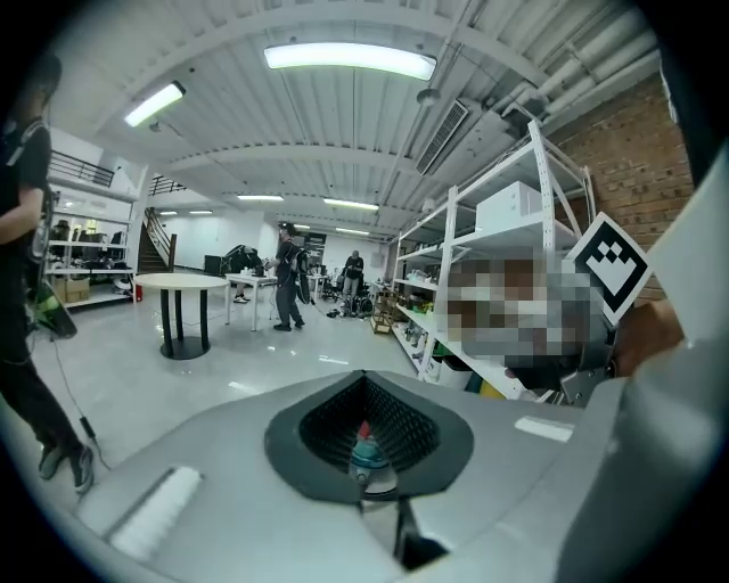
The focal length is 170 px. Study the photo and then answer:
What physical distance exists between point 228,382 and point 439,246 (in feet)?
7.501

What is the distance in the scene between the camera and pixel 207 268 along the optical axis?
4.598 metres

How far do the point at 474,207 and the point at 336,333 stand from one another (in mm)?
2568

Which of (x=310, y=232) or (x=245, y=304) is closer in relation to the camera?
(x=245, y=304)

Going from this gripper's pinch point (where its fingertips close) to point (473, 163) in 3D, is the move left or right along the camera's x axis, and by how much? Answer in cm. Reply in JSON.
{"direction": "right", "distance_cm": 132.1}

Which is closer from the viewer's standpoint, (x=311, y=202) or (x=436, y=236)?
(x=436, y=236)

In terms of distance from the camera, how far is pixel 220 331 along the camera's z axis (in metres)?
1.881

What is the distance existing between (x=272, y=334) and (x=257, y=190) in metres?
3.838

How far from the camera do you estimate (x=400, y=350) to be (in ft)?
7.979

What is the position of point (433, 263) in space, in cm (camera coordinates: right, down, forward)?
(134.8, -45.5, 314.1)

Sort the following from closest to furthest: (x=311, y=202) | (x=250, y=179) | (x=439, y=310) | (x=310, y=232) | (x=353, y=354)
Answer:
(x=439, y=310) < (x=353, y=354) < (x=250, y=179) < (x=311, y=202) < (x=310, y=232)

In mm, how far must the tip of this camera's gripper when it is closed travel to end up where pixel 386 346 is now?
2564

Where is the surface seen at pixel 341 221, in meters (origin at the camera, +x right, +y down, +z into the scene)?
(-0.703, -2.115, 5.279)

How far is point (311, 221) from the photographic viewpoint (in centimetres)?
520.0

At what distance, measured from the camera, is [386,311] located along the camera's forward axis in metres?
3.373

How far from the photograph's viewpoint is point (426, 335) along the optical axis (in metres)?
2.014

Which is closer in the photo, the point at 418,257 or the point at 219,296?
the point at 418,257

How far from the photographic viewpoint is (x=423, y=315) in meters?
2.191

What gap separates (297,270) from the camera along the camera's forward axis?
2330mm

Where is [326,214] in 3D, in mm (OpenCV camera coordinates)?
(-1172, -2322, 5175)

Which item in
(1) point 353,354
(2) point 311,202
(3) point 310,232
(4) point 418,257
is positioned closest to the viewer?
(1) point 353,354

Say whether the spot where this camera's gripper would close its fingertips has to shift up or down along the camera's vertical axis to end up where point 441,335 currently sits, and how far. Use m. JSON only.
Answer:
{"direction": "down", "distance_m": 0.376}

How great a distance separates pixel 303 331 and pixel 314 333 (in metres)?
0.179

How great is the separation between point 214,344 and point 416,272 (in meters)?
2.859

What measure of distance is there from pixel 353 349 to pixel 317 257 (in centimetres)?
387.7

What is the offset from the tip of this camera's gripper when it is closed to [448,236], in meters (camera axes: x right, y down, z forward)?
(0.783, -0.529, 1.358)

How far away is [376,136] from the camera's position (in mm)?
1879
